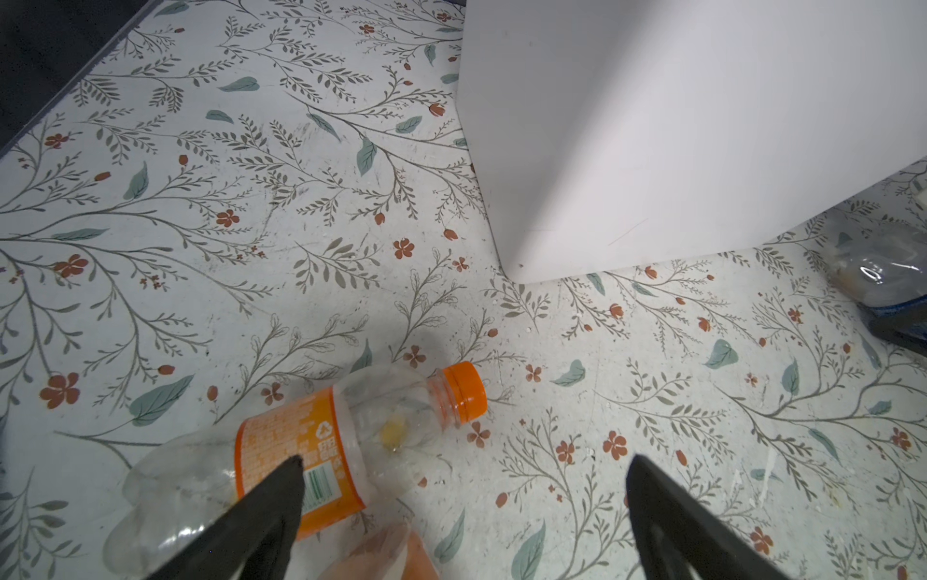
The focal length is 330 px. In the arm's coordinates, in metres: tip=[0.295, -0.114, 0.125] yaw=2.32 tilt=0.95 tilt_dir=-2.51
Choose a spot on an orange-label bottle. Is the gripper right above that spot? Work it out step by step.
Orange-label bottle: at (301, 442)
Going straight down, the gripper lands at: (430, 473)
Gap right in the image ≈ -0.060 m
Gap up in the image ≈ 0.012 m
Image right, in the arm's axes = (cos(yaw), sin(yaw)) = (cos(2.32), sin(2.32)) = (-0.681, 0.732)
Image up, in the arm's axes = (-sin(yaw), cos(yaw)) = (-0.732, -0.681)
Move = gap right × image right + gap up × image up = -0.060 × (-0.681, 0.732) + 0.012 × (-0.732, -0.681) = (0.032, -0.052) m
New position = tip + move = (0.295, -0.114) + (0.032, -0.052) = (0.327, -0.166) m
Distance to move = √(0.032² + (-0.052)²) = 0.061 m
Lined up (within 0.02 m)? 0.061 ≥ 0.02, so no
